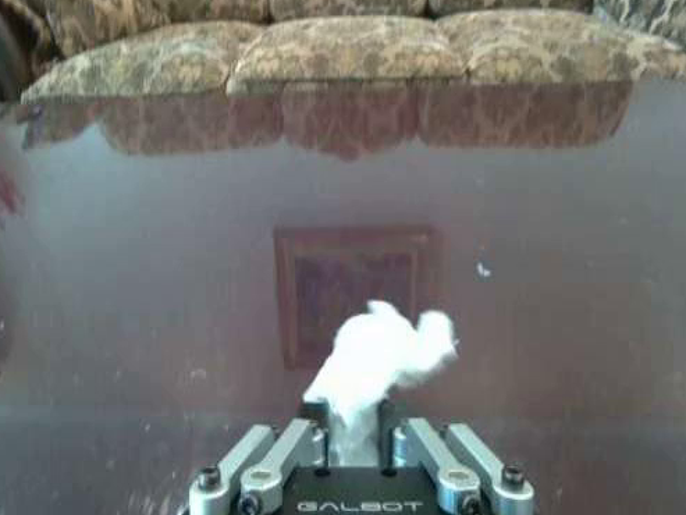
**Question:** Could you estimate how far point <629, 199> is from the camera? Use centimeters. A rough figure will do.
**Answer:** 43

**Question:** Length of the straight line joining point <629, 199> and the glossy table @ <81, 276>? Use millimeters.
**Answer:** 484

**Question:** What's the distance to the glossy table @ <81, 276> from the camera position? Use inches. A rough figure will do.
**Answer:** 14

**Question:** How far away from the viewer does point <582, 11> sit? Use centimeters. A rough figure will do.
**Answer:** 152

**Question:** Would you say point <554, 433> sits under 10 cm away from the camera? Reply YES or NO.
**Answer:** NO

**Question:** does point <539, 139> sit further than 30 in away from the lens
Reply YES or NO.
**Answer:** NO

